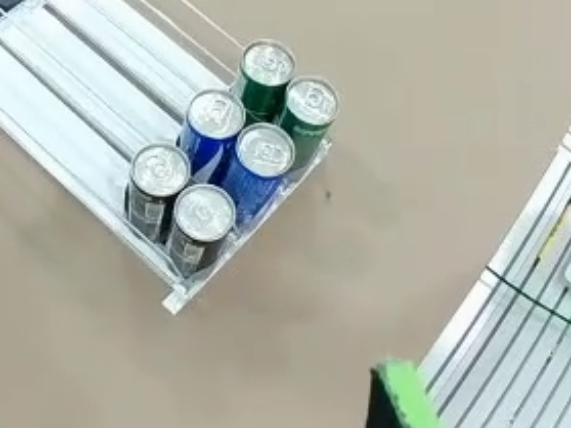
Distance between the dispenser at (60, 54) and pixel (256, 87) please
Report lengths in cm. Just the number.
25.4
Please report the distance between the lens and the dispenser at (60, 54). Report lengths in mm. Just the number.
774
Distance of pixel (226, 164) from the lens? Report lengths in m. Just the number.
0.677
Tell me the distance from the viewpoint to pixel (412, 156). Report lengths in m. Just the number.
0.839
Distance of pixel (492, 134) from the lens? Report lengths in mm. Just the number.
881
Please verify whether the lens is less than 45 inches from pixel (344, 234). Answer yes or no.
yes
